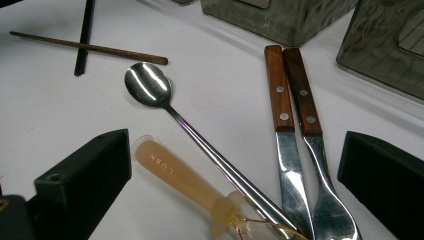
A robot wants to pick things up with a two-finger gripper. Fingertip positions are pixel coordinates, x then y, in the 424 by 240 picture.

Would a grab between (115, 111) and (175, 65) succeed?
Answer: Yes

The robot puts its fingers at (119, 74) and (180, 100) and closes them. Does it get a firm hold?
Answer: No

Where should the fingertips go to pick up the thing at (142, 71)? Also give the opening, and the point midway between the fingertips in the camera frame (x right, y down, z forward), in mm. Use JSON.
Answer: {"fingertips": [[116, 111], [175, 65]], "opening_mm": 72, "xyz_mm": [-58, -30, 199]}

